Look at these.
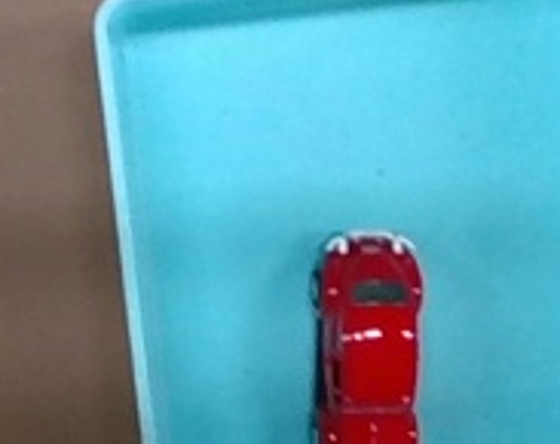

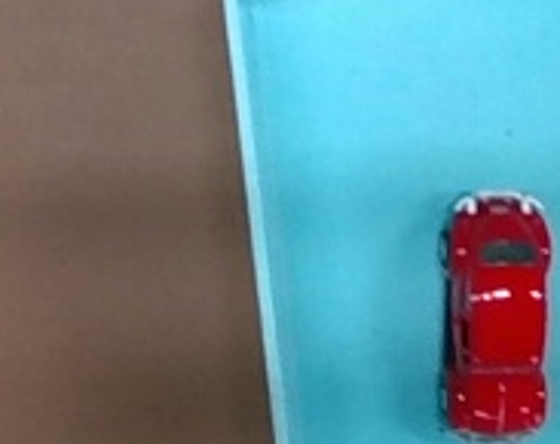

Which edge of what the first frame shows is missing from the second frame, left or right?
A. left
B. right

B. right

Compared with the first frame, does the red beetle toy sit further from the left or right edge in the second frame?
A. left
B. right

A. left

